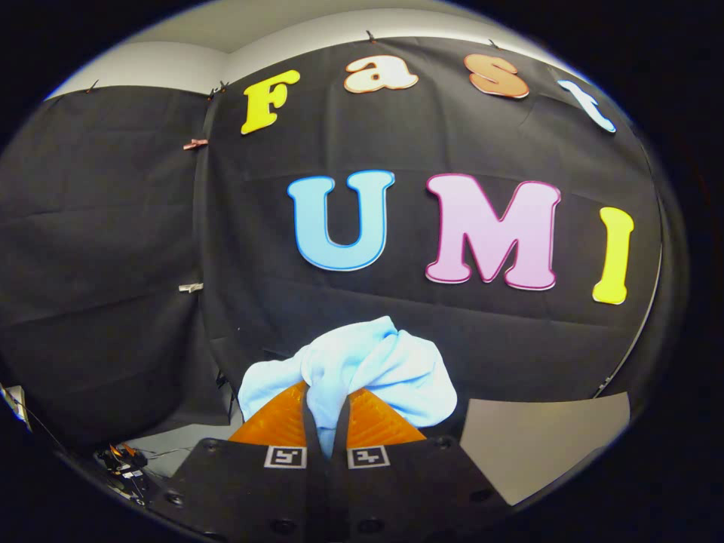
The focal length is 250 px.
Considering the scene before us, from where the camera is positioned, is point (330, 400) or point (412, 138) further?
point (412, 138)

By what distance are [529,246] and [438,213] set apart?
255 millimetres

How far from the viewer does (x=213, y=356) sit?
2.950 feet

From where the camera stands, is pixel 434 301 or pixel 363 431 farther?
pixel 434 301

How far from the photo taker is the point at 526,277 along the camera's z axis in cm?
52.8

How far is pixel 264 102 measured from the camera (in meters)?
0.688

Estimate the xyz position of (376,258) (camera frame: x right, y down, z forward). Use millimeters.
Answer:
(40, -41, 664)

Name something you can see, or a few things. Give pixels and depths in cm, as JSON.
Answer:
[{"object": "bunched light blue cloth", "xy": [370, 370], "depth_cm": 13.1}]

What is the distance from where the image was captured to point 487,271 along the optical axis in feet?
1.859

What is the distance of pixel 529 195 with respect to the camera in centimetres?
48.6

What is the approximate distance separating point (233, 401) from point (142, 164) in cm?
139.1

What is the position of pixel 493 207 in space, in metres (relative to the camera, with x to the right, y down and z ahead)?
(0.329, -0.181, 0.531)

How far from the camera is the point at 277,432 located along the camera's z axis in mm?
75

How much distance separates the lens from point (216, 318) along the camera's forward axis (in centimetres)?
89.9

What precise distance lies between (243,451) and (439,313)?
0.626m

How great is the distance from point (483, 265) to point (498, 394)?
1.499 feet

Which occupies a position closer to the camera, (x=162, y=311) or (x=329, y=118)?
(x=329, y=118)

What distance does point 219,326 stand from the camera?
0.903 m
